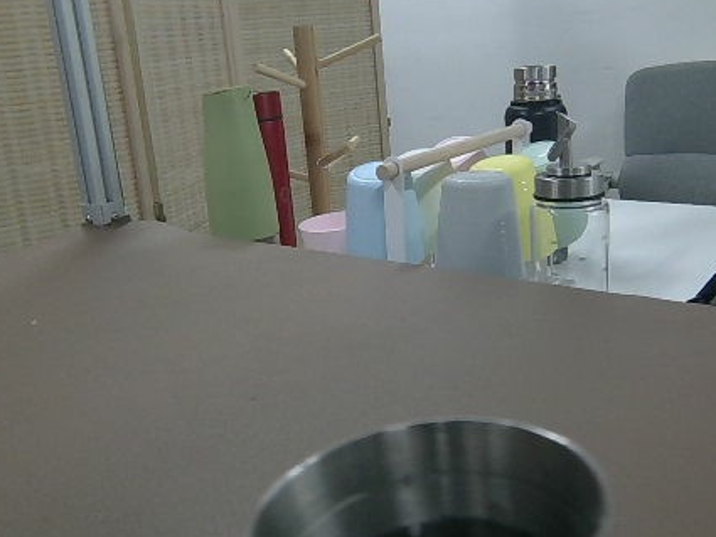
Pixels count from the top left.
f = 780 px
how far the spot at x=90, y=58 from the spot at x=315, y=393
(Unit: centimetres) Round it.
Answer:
Approx. 49 cm.
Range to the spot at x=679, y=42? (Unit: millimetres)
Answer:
Approx. 2165 mm.
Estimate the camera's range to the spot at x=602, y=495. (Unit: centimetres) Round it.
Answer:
Approx. 22 cm.
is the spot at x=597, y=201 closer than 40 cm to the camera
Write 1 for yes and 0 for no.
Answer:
0
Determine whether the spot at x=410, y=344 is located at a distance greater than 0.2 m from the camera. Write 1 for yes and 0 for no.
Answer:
1
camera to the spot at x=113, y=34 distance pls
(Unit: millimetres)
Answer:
Approx. 1368 mm.
